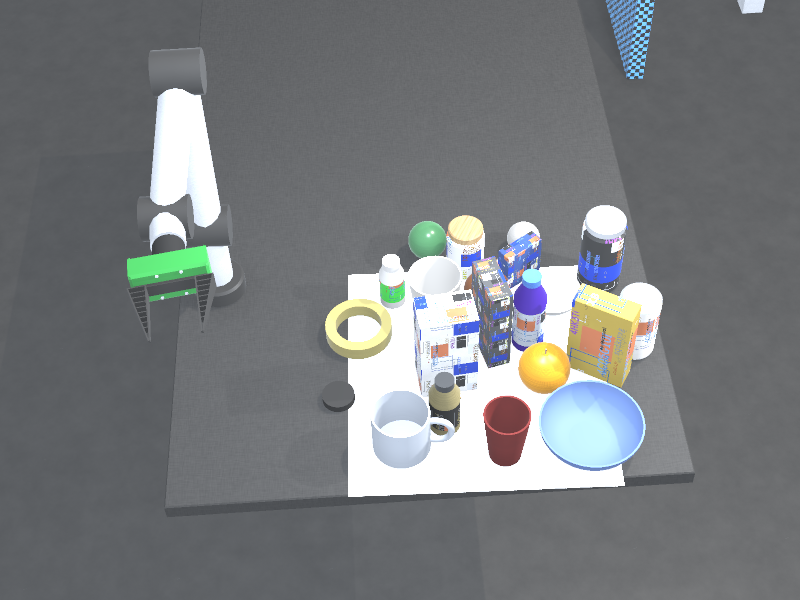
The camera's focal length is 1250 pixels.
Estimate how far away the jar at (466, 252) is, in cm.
216.8
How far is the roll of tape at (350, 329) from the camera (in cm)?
204.5
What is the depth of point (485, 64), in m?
2.510
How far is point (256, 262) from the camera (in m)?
2.179
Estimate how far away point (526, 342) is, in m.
2.013
